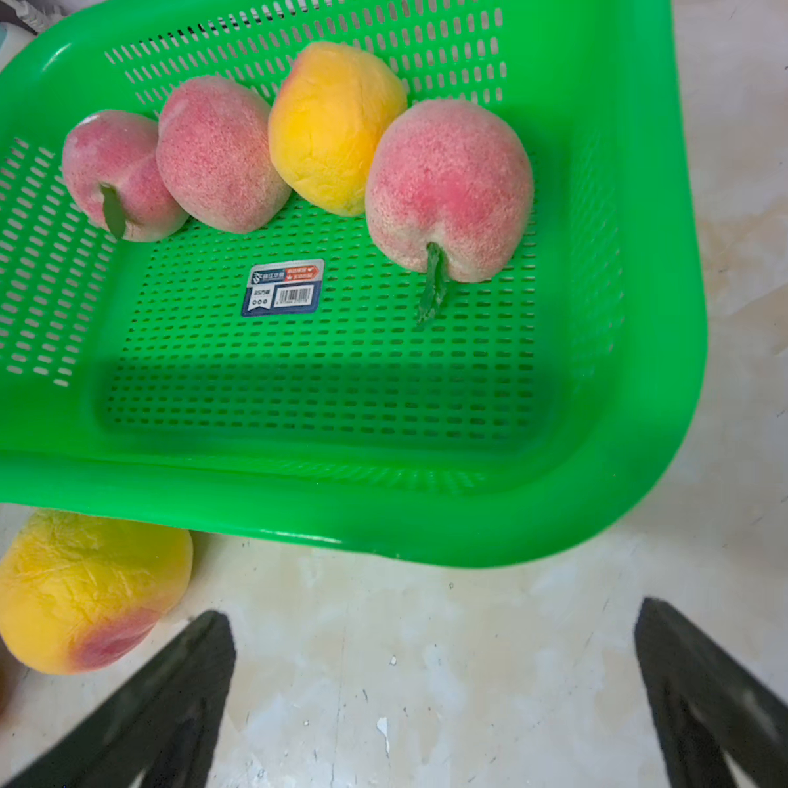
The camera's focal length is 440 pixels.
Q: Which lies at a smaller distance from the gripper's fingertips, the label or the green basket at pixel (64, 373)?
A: The label
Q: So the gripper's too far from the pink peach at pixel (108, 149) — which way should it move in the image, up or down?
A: Up
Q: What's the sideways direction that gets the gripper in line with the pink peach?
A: Left
